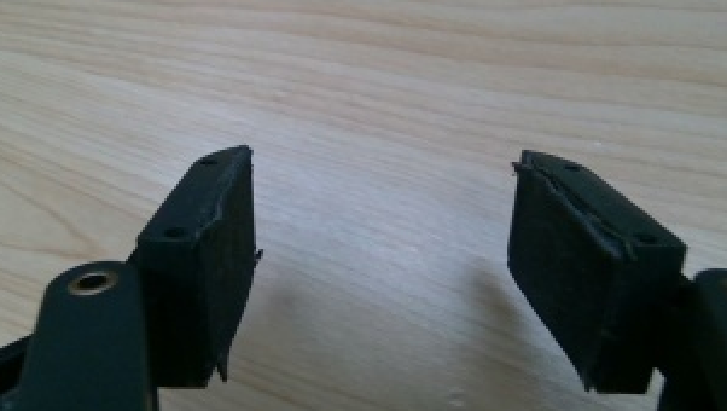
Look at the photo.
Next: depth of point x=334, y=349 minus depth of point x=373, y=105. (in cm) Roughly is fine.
-3 cm
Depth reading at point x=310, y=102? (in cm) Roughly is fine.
14 cm
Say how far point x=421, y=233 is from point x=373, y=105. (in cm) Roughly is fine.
4 cm
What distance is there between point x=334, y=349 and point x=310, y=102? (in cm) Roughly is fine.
7 cm
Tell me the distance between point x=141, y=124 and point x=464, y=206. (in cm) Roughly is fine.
9 cm
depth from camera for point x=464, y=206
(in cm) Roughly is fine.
13 cm
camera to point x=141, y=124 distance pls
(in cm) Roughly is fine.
14 cm
